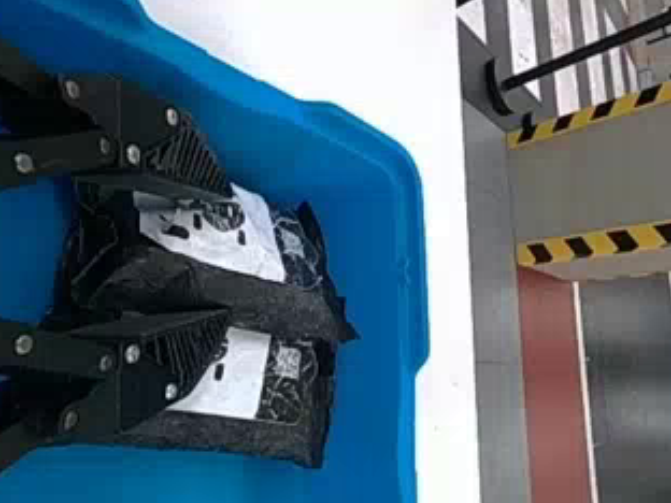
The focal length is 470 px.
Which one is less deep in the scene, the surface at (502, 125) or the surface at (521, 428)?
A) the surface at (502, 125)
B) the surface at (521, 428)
B)
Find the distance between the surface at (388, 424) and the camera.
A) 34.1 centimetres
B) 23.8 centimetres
B)
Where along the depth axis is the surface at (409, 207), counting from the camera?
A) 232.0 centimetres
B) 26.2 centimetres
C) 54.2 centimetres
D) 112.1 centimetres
B)
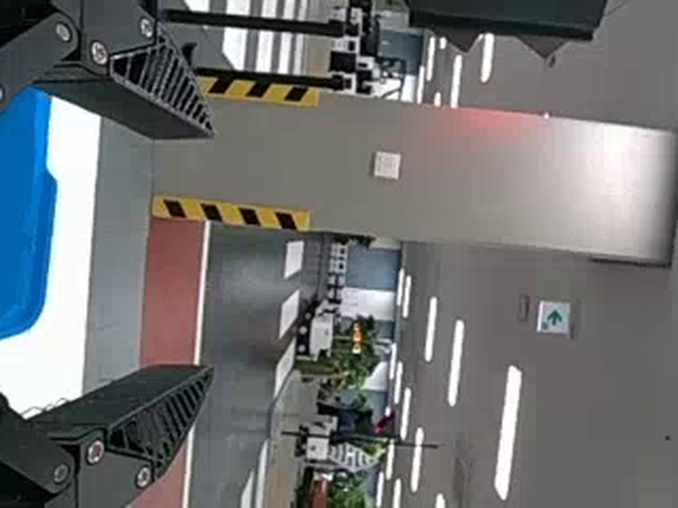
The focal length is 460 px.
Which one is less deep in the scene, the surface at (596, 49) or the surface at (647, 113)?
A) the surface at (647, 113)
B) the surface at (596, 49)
A)
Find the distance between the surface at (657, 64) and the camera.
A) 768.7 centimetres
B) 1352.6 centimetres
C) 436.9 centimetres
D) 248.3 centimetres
D)
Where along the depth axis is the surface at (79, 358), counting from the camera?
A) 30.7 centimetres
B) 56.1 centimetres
B)
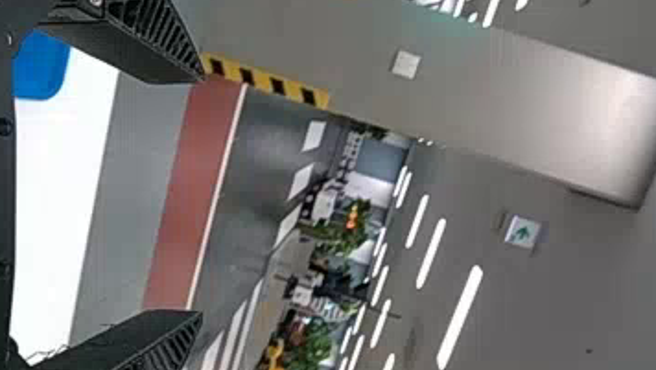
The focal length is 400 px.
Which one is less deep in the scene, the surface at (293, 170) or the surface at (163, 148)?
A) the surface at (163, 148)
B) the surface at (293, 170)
A)
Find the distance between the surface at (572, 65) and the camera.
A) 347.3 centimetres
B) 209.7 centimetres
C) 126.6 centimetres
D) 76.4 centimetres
B)
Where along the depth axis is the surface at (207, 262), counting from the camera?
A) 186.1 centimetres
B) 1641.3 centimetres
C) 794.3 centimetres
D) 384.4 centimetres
D)
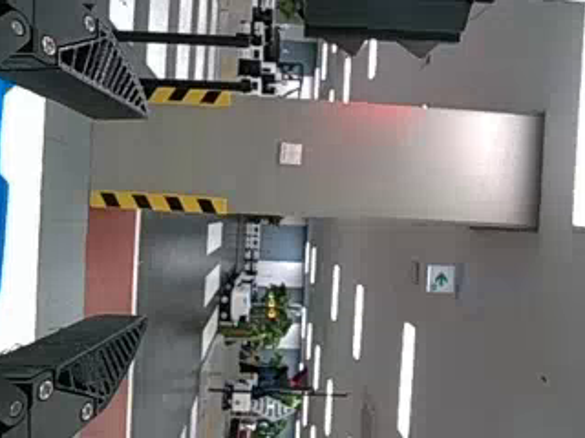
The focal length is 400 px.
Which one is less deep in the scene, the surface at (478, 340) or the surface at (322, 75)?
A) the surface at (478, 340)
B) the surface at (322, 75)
A)
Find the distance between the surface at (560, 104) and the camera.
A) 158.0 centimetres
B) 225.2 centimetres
B)
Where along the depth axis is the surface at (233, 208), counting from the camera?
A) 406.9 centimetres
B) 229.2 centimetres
B)
